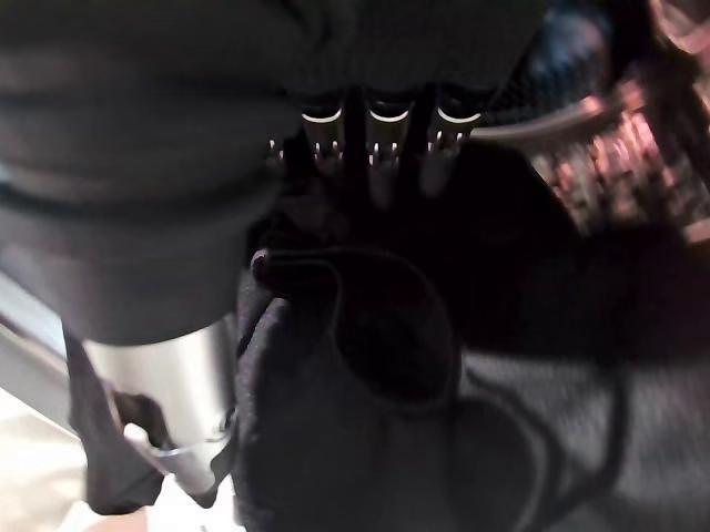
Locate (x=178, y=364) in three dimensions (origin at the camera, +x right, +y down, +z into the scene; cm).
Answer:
(-3.4, 1.7, 7.4)

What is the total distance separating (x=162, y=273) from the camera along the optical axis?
0.202ft

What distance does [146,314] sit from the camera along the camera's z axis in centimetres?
6.6

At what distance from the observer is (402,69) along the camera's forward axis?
0.213ft

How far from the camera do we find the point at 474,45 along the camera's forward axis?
0.204ft

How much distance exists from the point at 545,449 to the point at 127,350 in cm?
12.9

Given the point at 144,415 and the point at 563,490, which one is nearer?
the point at 144,415

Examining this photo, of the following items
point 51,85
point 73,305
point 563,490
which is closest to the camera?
point 51,85

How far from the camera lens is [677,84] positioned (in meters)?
0.122

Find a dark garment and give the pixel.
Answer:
(366, 421)

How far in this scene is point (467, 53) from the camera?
6.4 centimetres

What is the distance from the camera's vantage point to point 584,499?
0.116 metres

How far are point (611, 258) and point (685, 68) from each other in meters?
0.069

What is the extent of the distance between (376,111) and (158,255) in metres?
0.071

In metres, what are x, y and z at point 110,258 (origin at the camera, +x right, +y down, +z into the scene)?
(-0.037, -0.004, 0.057)

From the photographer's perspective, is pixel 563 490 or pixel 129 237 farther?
pixel 563 490

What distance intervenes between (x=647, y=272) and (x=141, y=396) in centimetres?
16.6

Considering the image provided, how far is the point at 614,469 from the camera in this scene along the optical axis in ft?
0.376
